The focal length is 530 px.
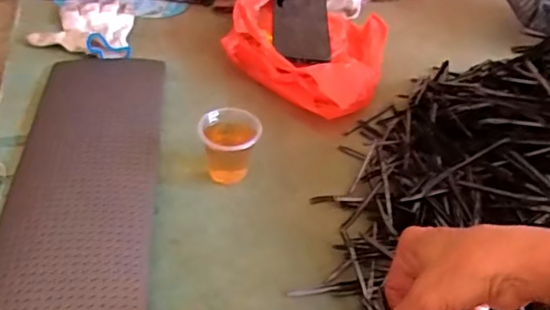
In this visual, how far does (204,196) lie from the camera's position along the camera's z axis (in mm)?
547

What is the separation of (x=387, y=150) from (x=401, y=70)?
17.8 cm

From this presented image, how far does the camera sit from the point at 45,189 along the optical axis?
20.28 inches

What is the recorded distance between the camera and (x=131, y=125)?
59.7 cm

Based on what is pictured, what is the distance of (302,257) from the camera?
1.642 ft

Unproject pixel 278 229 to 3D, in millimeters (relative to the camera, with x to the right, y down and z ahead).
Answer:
(3, 74, 525)

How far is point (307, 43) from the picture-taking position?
3.570 ft

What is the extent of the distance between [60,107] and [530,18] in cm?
63.2

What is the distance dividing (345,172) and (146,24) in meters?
0.402

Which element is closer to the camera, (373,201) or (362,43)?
(373,201)

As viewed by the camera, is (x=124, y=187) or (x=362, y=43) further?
(x=362, y=43)

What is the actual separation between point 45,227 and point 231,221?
0.175m

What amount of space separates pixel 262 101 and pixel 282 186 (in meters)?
0.149

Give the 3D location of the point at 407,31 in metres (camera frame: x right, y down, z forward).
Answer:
(0.201, -0.186, 0.812)

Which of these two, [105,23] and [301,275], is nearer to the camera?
[301,275]

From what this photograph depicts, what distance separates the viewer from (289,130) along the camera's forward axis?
644mm

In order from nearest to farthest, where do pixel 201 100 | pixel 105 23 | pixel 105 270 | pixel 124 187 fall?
pixel 105 270 < pixel 124 187 < pixel 201 100 < pixel 105 23

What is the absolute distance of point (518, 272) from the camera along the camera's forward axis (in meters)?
0.300

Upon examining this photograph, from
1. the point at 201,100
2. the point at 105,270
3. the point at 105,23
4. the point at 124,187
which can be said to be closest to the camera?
the point at 105,270

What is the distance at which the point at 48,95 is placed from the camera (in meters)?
0.641

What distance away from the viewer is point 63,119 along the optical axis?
1.952 feet

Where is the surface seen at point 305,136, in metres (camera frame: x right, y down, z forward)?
(0.036, -0.023, 0.638)

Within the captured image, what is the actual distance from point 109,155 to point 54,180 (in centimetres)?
6.0
